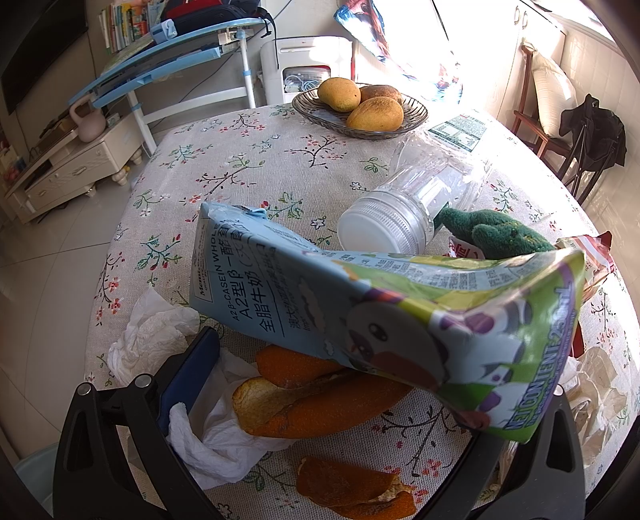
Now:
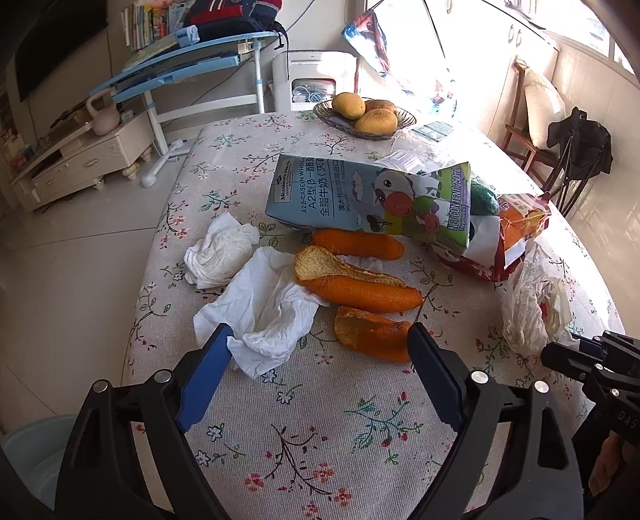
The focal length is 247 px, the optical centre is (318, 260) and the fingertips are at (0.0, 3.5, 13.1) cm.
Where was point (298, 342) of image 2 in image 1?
[251, 484]
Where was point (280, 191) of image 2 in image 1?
[197, 280]
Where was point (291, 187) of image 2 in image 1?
[208, 278]
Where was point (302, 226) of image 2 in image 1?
[245, 334]
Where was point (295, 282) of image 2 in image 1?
[235, 419]
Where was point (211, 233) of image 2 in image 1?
[134, 322]
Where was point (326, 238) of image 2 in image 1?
[275, 367]
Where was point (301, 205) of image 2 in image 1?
[229, 309]
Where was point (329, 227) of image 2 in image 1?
[280, 346]
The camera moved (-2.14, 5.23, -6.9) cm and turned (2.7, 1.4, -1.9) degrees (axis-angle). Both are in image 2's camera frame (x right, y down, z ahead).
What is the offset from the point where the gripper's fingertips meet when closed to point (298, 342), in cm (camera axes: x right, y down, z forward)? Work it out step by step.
In image 1: (251, 484)
Lens distortion: too large to triangulate
Estimated depth ≈ 13.3 cm
Right of the camera ≈ -1.1 cm
Down from the camera ≈ 4.6 cm
Offset = (right, down, depth) − fingertips = (-1.1, 4.6, 13.3) − (0.0, 3.5, 13.1) = (-1.1, 1.1, 0.2) cm
Would closing now pinch that exact spot? maybe
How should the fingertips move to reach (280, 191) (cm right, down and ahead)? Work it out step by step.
In image 1: (197, 280)
Lens distortion: small
With the camera's turn undone = (197, 280) rotated by (-2.7, -1.4, 1.9) degrees = (188, 288)
Disparity in y = 288 − 191 = 97 px
Pixels from centre = 288 − 260 = 28 px
Depth = (focal length × move down − pixels from centre × move ahead) ÷ disparity = (247 × 5.23 − 28 × (-6.9)) ÷ 97 = (1291.81 − (-193.2)) ÷ 97 = 1485.01 ÷ 97 = 15.3 cm
Right of the camera ≈ -2.5 cm
Down from the camera ≈ -4.4 cm
Offset = (right, down, depth) − fingertips = (-2.5, -4.4, 15.3) − (0.0, 3.5, 13.1) = (-2.5, -7.9, 2.2) cm
Would closing now pinch that exact spot? no
